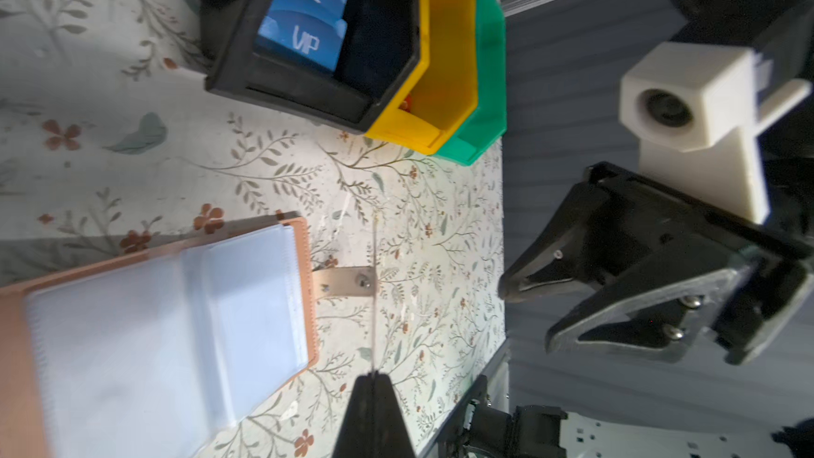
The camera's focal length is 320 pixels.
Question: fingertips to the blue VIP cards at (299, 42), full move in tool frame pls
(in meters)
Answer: left 0.045 meters, up 0.088 meters, forward 0.167 meters

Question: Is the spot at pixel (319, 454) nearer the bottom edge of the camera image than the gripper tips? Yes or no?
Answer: yes

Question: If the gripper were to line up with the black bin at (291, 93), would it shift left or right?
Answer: left

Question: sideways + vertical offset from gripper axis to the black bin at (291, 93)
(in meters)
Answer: left 0.044 meters, up 0.064 meters

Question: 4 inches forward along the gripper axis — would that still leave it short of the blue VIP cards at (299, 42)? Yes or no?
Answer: yes

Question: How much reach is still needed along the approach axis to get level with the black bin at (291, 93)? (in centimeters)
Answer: approx. 12.4 centimeters

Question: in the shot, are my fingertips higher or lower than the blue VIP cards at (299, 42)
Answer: lower

